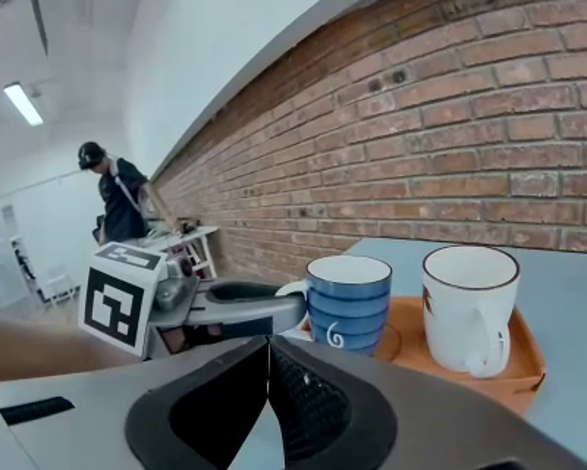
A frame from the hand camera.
[INFO] depth to pixel (207, 210): 5.3 ft
[INFO] pixel (238, 138)/pixel (150, 138) closer to camera: pixel (238, 138)
[INFO] additional distance pixel (178, 181) beyond pixel (272, 122): 3.7 ft
[INFO] camera-to-pixel (239, 28) distance: 1.9 ft
[INFO] pixel (107, 77) depth: 6.7 ft
[INFO] direct distance pixel (238, 138)–pixel (207, 210): 2.5 ft
[INFO] range pixel (272, 122) to pixel (150, 138): 5.6 ft
